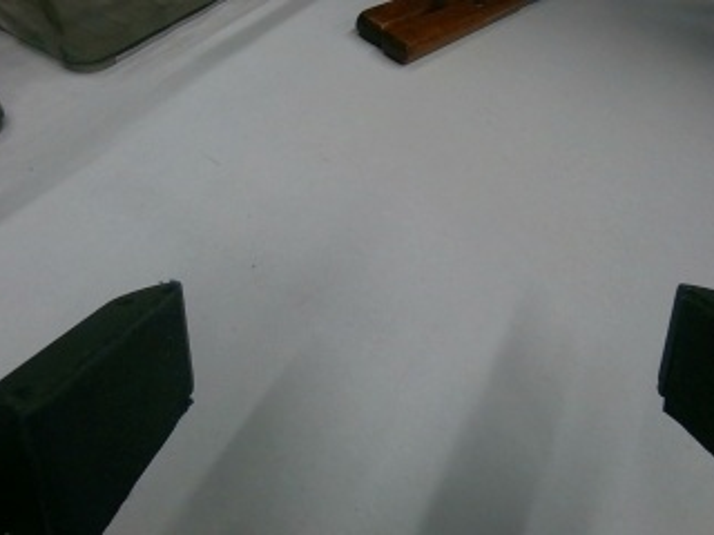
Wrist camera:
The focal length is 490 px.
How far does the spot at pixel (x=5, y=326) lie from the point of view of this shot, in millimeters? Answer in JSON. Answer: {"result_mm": 126}
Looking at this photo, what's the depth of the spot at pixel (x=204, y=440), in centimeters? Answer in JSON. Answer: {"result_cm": 12}
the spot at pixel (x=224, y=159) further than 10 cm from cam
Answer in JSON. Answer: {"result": true}
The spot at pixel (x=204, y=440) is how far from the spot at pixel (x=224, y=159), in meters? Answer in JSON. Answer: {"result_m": 0.09}
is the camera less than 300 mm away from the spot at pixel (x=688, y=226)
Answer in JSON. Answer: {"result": true}
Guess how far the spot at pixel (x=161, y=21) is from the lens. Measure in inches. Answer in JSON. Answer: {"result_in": 8}
